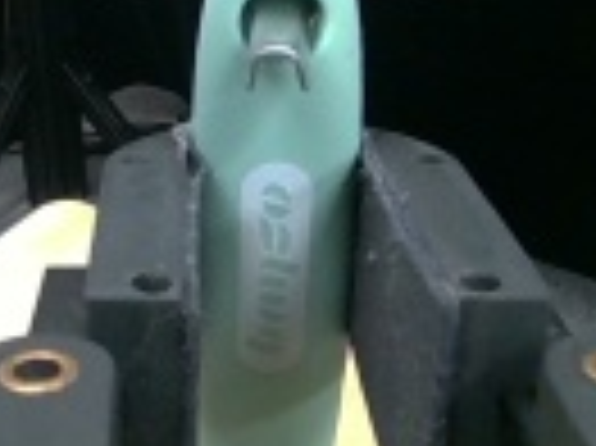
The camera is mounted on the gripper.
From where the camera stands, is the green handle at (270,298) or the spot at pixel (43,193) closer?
The green handle at (270,298)
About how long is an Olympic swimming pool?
An Olympic swimming pool is 50 metres long.
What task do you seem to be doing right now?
Gripping a teal handled item
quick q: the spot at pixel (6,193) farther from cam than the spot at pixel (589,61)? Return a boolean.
True
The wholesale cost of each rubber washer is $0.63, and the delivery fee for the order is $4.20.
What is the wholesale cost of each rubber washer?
Each rubber washer costs $0.63 wholesale.
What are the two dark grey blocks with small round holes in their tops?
Your gripper's jaws
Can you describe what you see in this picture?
A smooth teal handle-like object with a pale rounded label and a bent metal piece near its top is held between two dark gripper jaws against a mostly black background.
